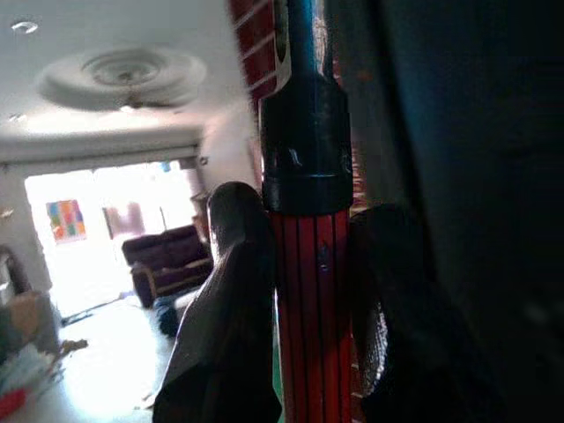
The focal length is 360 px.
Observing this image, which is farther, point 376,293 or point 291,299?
point 291,299

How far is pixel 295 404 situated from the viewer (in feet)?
0.323

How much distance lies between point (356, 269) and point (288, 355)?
0.102ft

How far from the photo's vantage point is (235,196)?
0.098 m

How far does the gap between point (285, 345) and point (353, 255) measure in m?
0.030

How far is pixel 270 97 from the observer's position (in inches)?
3.28

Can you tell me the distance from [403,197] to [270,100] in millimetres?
462

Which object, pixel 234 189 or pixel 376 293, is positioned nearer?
pixel 376 293

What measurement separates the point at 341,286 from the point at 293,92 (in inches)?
1.86

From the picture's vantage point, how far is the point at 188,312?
6.7 cm

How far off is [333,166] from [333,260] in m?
0.023

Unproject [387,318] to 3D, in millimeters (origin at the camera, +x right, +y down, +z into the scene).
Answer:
(18, 19, 62)

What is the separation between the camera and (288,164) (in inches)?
3.21

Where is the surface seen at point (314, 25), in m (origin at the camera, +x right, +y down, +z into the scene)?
(0.007, -0.040, 0.078)

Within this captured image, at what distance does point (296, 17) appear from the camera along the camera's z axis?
77mm

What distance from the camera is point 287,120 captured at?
0.080 metres

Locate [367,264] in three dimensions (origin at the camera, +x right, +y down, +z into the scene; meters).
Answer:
(0.018, 0.012, 0.077)

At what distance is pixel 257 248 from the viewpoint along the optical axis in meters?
0.077

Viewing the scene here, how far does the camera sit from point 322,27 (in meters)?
0.079
